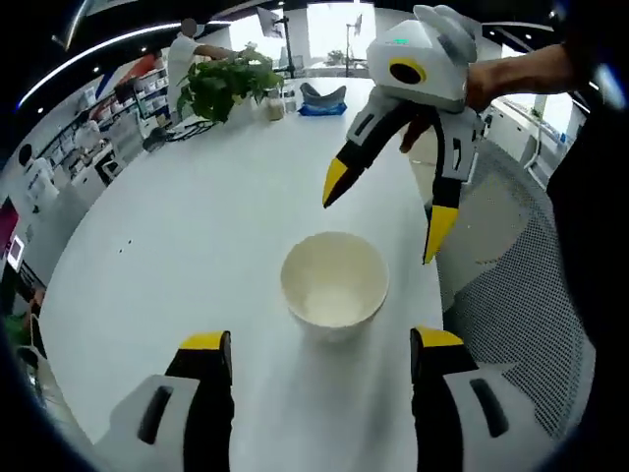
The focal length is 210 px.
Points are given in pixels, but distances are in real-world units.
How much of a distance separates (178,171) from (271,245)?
1.451 feet

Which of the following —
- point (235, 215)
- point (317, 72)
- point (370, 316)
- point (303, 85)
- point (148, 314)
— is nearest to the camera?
point (370, 316)

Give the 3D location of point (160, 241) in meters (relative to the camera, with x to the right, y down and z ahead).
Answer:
(-0.309, 0.013, 0.317)

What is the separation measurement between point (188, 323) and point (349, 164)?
0.914 feet

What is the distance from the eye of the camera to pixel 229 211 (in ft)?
1.162

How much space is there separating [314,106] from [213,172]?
0.438m

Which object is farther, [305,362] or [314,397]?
[305,362]

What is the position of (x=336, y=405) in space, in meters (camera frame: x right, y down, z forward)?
(0.018, 0.178, 0.162)

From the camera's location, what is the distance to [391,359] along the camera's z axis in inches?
7.51

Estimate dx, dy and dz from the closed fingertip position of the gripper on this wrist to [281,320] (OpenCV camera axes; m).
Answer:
(-0.042, 0.050, 0.105)

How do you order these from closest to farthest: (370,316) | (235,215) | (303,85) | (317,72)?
(370,316) → (235,215) → (303,85) → (317,72)

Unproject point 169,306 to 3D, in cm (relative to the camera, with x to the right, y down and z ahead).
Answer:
(-22.2, 10.6, 23.5)

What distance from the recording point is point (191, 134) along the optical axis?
70.3cm

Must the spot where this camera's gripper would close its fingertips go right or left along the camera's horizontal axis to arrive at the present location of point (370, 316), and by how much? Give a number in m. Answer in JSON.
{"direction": "right", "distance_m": 0.035}

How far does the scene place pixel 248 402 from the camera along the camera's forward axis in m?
0.162

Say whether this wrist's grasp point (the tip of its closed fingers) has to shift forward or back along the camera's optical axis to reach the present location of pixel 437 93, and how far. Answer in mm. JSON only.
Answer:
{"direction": "back", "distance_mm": 20}

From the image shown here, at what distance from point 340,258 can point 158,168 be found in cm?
73.1

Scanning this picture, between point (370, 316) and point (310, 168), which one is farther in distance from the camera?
point (310, 168)

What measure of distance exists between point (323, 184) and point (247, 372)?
336 mm

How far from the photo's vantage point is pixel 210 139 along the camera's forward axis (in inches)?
24.44

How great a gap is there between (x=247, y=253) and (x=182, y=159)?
19.90 inches

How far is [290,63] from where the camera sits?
1.545 meters

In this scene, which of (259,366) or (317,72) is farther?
(317,72)

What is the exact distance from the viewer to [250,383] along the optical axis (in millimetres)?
178

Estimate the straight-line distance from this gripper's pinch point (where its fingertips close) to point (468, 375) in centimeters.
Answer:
9.5

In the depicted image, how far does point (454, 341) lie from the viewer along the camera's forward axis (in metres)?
0.075

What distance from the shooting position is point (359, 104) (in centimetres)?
76.0
